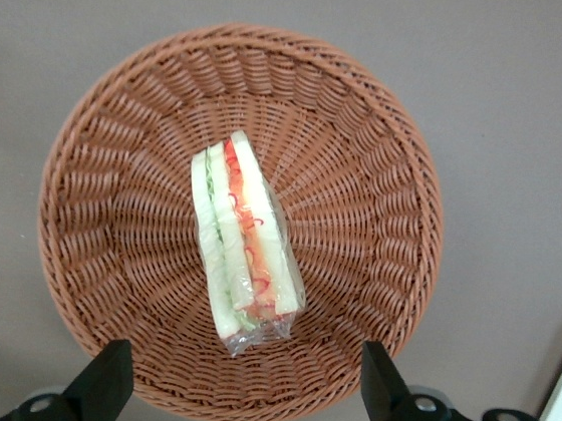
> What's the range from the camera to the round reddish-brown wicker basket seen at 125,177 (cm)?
approx. 31.8 cm
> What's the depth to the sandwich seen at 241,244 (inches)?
approx. 8.7 in
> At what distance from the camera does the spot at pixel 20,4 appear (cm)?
approx. 31.7 cm
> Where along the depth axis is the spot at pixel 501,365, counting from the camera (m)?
approx. 0.348 m
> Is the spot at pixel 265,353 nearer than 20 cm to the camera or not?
no
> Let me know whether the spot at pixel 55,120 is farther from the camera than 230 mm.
yes
